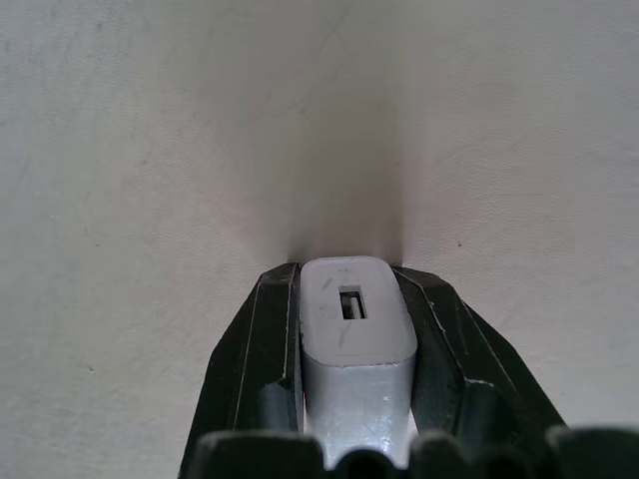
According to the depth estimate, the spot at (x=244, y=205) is 3.8 inches from the camera.
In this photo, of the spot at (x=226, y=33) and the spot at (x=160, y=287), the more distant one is the spot at (x=160, y=287).
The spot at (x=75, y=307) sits 4.2 inches from the camera.
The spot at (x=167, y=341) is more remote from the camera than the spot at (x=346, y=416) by 1.4 inches.
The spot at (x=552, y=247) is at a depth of 4.1 inches.
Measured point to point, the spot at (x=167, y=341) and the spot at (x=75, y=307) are 1.0 inches apart.
